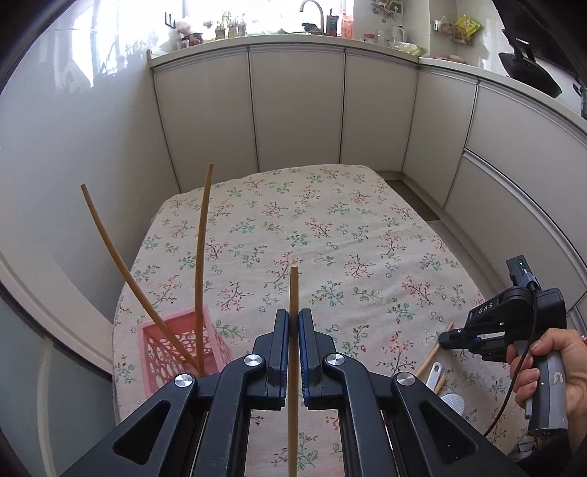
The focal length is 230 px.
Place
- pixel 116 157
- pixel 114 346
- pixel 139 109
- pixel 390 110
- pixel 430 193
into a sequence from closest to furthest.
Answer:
pixel 114 346
pixel 116 157
pixel 139 109
pixel 390 110
pixel 430 193

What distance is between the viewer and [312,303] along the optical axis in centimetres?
31.3

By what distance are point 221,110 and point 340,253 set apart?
813 millimetres

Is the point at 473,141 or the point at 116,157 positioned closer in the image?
the point at 116,157

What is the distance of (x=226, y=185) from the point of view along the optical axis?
1.753ft

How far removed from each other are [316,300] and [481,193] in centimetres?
83.9

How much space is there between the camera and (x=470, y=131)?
1.944ft

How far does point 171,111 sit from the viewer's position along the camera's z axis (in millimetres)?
702

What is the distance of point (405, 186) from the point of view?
46.68 inches

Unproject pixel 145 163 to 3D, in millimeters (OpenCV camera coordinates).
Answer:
(-535, -336, 629)

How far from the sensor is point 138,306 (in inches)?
11.50

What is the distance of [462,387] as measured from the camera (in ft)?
0.682

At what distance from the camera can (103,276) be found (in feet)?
1.252

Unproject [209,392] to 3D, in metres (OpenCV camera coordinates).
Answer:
(-0.030, 0.047, 0.065)

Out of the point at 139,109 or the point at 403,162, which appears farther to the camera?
the point at 403,162

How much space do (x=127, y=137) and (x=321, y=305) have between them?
73.4cm

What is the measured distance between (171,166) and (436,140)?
1.251 meters

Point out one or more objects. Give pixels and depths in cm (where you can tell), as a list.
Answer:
- pink lattice basket (161,352): 19.4 cm
- floral cloth (330,239): 41.0 cm
- wooden chopstick (294,294)
